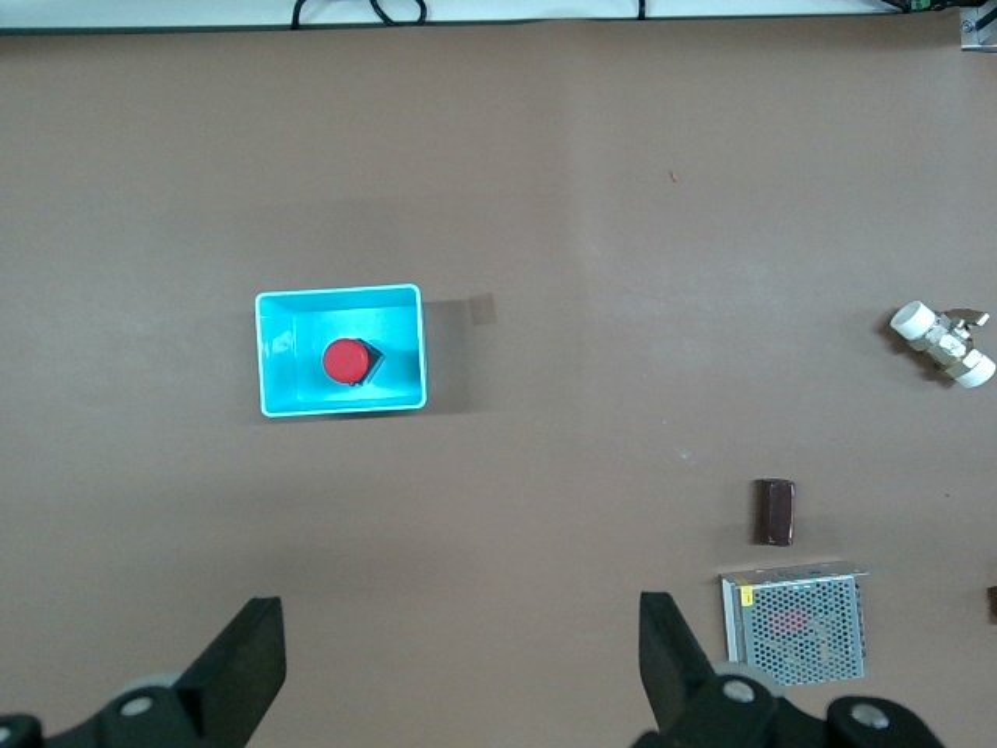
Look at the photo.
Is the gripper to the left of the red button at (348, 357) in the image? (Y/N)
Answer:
N
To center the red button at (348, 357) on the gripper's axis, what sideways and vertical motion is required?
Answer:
left 123 mm, up 51 mm
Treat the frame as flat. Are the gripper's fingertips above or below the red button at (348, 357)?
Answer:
below
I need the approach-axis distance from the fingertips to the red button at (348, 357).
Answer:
360 mm
